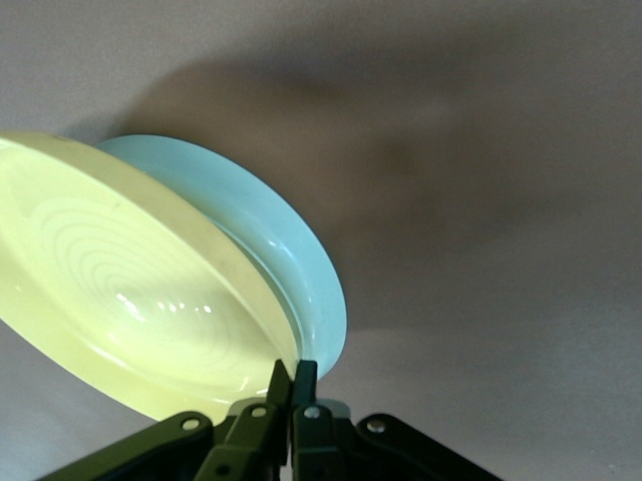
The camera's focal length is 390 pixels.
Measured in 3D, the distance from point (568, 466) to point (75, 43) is 31.7 centimeters.
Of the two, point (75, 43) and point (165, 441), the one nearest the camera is point (165, 441).
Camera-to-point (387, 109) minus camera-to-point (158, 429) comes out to 3.1 centimeters.
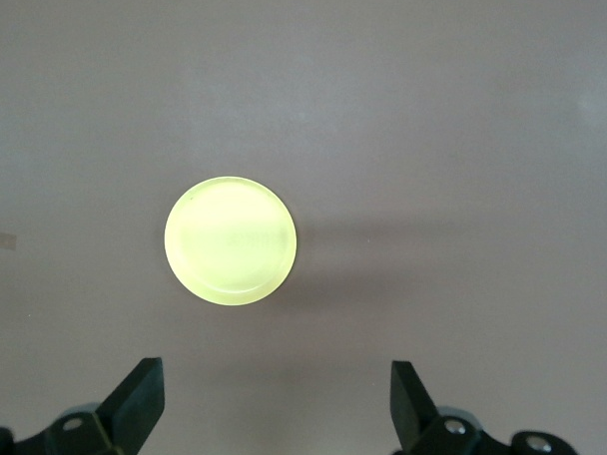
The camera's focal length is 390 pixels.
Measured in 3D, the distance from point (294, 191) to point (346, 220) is 8.7 centimeters.
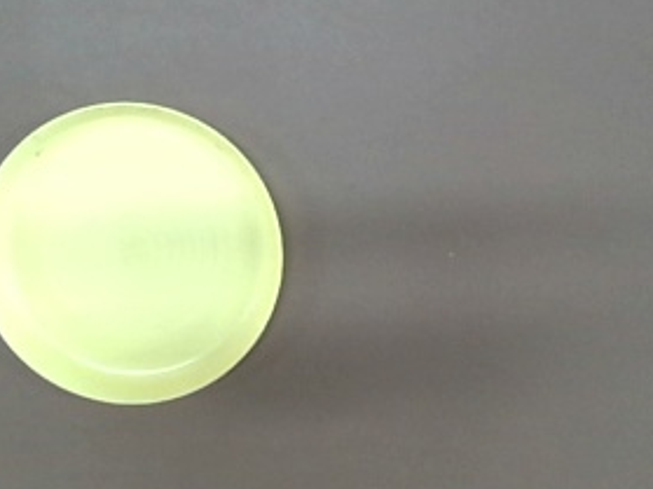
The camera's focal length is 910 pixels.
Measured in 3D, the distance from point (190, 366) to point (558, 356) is 23.2 centimeters.
